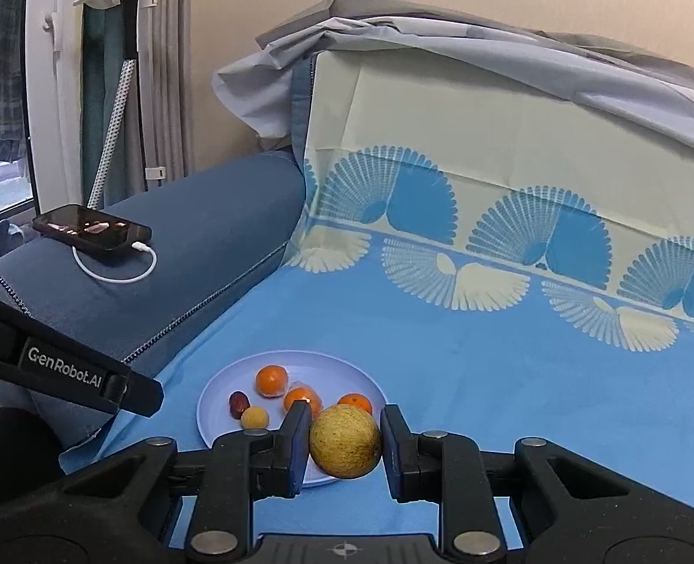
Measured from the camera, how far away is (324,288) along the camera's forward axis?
0.733 m

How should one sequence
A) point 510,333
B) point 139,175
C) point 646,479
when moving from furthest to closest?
point 139,175 → point 510,333 → point 646,479

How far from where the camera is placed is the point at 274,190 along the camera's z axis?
2.544ft

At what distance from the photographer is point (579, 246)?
73.8 cm

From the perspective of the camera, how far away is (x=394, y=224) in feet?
2.724

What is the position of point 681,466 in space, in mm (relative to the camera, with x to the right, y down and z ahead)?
(399, 210, 384)

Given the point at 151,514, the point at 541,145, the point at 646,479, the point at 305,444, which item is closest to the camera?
the point at 151,514

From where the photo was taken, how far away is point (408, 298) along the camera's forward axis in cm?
71.4

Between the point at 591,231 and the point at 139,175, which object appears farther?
the point at 139,175

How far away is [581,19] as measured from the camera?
0.716 m

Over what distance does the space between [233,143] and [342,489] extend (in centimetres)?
102.3

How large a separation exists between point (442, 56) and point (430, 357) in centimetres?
54.7

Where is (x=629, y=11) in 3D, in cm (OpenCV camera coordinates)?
(58.4, -57.7, 66.3)

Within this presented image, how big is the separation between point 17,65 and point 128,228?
5.811 ft

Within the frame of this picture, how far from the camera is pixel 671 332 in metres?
0.640

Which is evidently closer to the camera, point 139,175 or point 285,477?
point 285,477

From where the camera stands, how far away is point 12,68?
4.581 ft

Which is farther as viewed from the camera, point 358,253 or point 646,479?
point 358,253

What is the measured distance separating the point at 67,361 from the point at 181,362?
0.420 meters

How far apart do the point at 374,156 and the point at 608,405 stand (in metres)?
0.582

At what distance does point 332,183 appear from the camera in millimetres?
840

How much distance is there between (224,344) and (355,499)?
0.280 m

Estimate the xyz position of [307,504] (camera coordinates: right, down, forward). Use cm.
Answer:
(-3.5, 19.7, 36.1)
